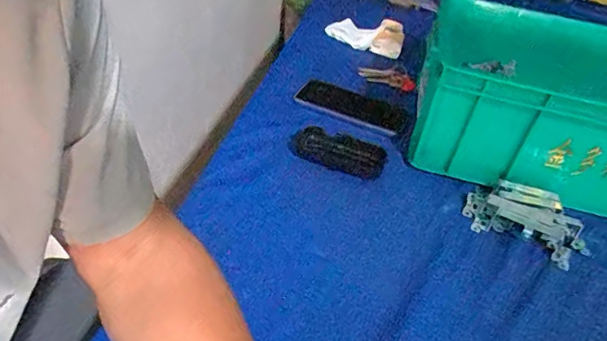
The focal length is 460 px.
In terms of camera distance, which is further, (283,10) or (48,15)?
(283,10)

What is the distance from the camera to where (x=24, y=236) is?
268mm

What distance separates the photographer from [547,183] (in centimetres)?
57.6

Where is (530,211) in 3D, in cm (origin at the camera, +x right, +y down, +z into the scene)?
(25.1, 4.5, 51.6)

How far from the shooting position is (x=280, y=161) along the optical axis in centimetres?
64.6

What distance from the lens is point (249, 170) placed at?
0.659 m

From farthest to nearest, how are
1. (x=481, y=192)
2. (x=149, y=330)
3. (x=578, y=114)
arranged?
(x=481, y=192), (x=578, y=114), (x=149, y=330)

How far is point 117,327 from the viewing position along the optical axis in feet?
1.078

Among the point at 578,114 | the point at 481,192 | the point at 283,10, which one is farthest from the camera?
the point at 283,10

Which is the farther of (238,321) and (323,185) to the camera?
(323,185)

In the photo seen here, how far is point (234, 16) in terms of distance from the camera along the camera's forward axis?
4.748ft

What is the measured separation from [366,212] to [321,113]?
6.35 inches

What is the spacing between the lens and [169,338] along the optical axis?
0.311 m

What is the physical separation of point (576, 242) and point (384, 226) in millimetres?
211

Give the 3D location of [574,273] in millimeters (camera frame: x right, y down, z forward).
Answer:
(292, 111, 502)

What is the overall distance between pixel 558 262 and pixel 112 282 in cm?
44.6

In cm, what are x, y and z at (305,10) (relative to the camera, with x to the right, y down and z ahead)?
(0.5, -50.2, 146.0)

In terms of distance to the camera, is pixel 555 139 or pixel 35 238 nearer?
pixel 35 238

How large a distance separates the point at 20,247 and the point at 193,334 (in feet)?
0.389

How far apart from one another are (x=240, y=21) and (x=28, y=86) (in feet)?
4.210

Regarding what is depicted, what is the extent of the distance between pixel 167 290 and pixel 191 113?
3.732 ft

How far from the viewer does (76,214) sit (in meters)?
0.293

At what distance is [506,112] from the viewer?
0.531 m
